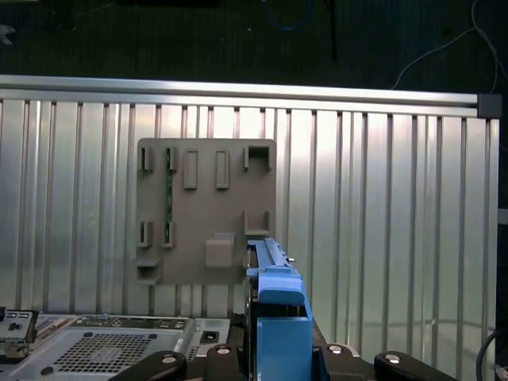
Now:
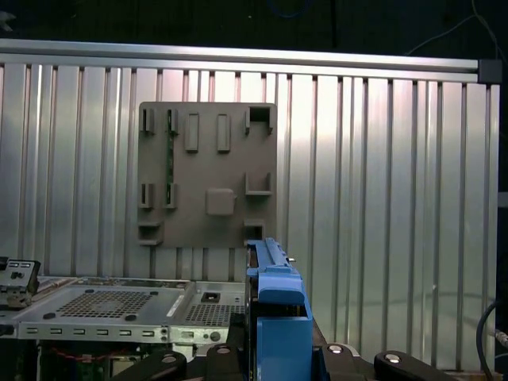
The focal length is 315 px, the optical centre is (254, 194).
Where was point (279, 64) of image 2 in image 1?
[278, 99]
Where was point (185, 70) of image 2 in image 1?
[183, 105]
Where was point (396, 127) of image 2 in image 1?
[395, 162]
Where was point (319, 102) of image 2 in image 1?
[318, 137]
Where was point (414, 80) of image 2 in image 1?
[414, 115]
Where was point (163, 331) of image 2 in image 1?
out of view
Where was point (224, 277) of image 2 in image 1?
[223, 313]
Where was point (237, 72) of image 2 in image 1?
[236, 107]
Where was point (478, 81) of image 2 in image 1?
[477, 115]
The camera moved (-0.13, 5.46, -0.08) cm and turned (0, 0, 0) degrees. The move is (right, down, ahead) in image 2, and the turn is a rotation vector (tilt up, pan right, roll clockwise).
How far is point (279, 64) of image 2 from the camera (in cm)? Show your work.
In image 1: (278, 99)
Lens distortion: small
With the camera's turn undone = (278, 99) rotated by (0, 0, 0) degrees = (278, 99)
Disparity in y = 99 - 64 = 35 px
Pixels from centre = 99 - 194 = -95 px
Depth = (focal length * move down - pixels from centre * move ahead) / disparity = (315 * 5.46 - (-95) * (-0.08)) / 35 = (1719.9 - 7.6) / 35 = 1712.3 / 35 = 48.9 cm
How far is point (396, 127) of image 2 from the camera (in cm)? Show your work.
In image 1: (395, 162)
Lens distortion: small
With the camera's turn undone = (395, 162) rotated by (0, 0, 0) degrees = (395, 162)
Disparity in y = 162 - 127 = 35 px
Pixels from centre = 162 - 194 = -32 px
Depth = (focal length * move down - pixels from centre * move ahead) / disparity = (315 * 5.46 - (-32) * (-0.08)) / 35 = (1719.9 - 2.56) / 35 = 1717.34 / 35 = 49.1 cm
